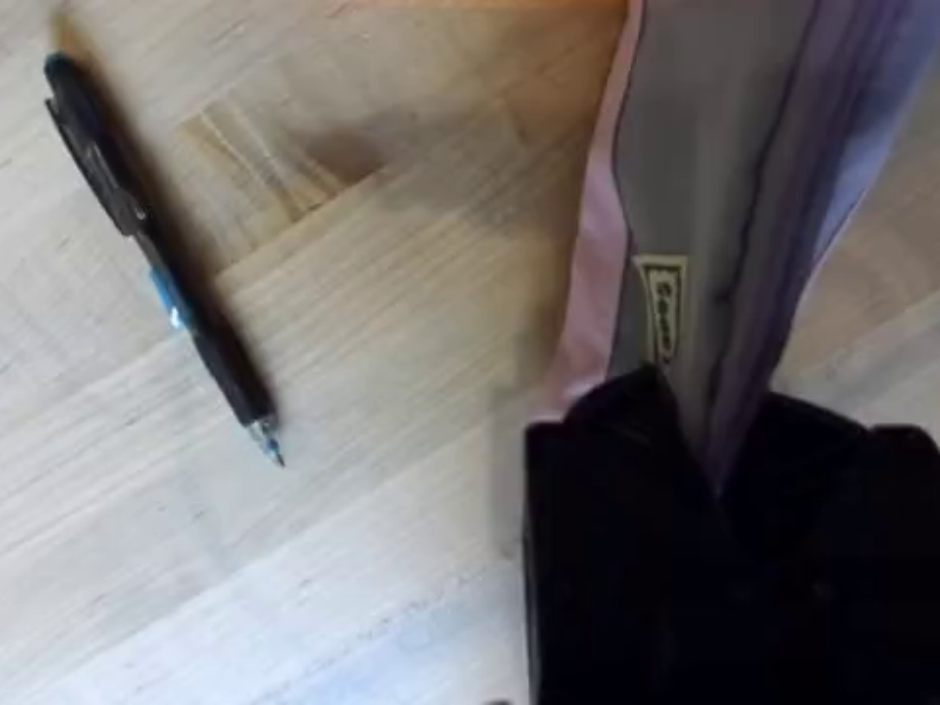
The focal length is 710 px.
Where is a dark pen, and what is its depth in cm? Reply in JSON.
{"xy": [79, 110], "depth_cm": 22.4}
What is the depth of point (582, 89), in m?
0.24
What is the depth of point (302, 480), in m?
0.26
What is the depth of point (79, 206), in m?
0.24
